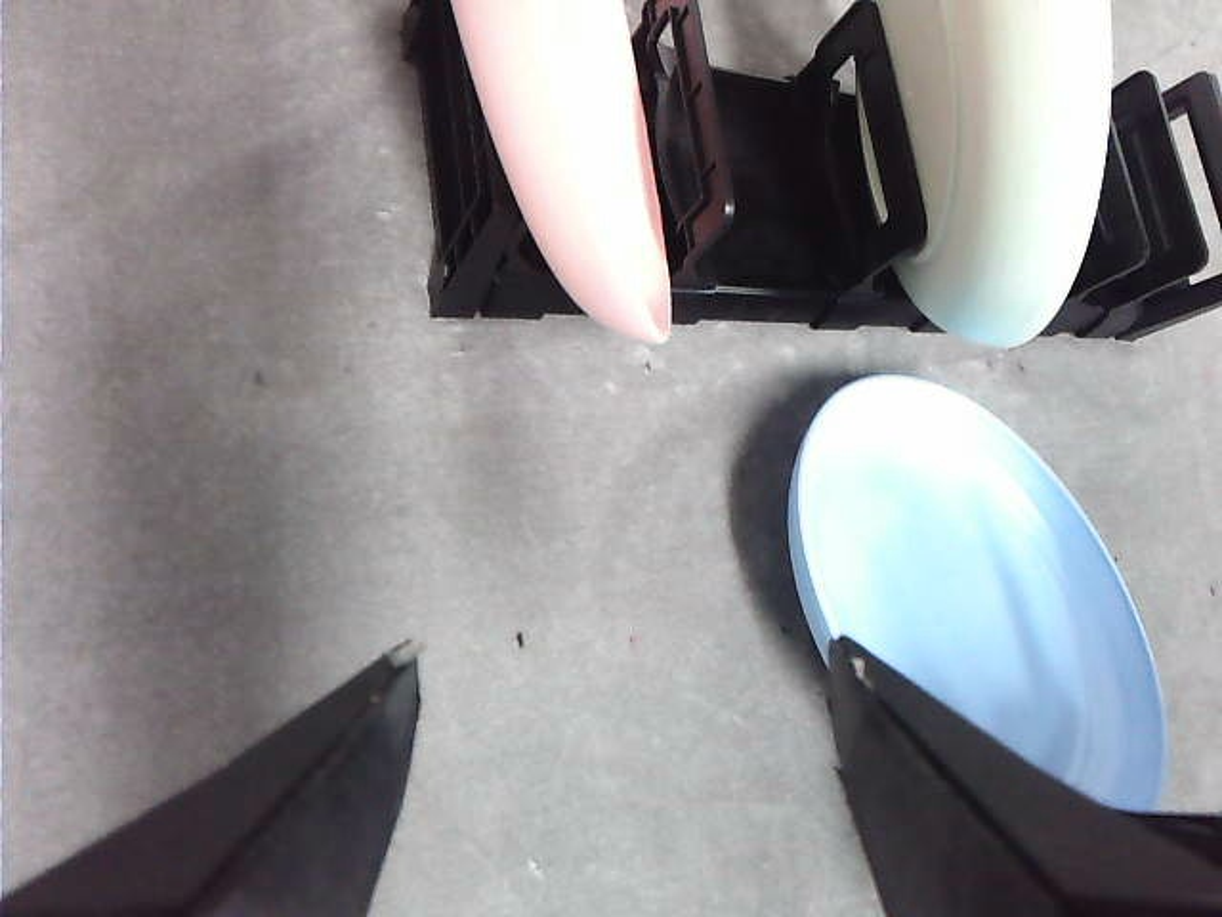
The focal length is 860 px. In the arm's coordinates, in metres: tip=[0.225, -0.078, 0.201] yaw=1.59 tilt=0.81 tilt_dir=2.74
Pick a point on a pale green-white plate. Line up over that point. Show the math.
Pale green-white plate: pixel (993, 163)
Going straight down, the gripper lands at: (407, 740)
Error right in the picture ~ 0.135 m
Error up in the picture ~ 0.160 m
Picture right, in the arm's axes = (cos(yaw), sin(yaw)) = (cos(1.59), sin(1.59)) = (-0.019, 1.000)
Picture up, in the arm's axes = (-sin(yaw), cos(yaw)) = (-1.000, -0.019)
Move = error right * picture right + error up * picture up = 0.135 * (-0.019, 1.000) + 0.160 * (-1.000, -0.019) = (-0.163, 0.132) m
Goal = tip + move = (0.225, -0.078) + (-0.163, 0.132) = (0.062, 0.054) m
Length of the move = sqrt((-0.163)**2 + 0.132**2) = 0.210 m
Lined up before moving (within 0.02 m)? 0.210 >= 0.02, so no
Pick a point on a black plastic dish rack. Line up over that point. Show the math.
Black plastic dish rack: pixel (764, 193)
Going straight down, the gripper lands at: (407, 740)
Error right in the picture ~ 0.133 m
Error up in the picture ~ 0.233 m
Picture right, in the arm's axes = (cos(yaw), sin(yaw)) = (cos(1.59), sin(1.59)) = (-0.019, 1.000)
Picture up, in the arm's axes = (-sin(yaw), cos(yaw)) = (-1.000, -0.019)
Move = error right * picture right + error up * picture up = 0.133 * (-0.019, 1.000) + 0.233 * (-1.000, -0.019) = (-0.236, 0.129) m
Goal = tip + move = (0.225, -0.078) + (-0.236, 0.129) = (-0.011, 0.051) m
Length of the move = sqrt((-0.236)**2 + 0.129**2) = 0.269 m
Lined up before moving (within 0.02 m)? 0.269 >= 0.02, so no
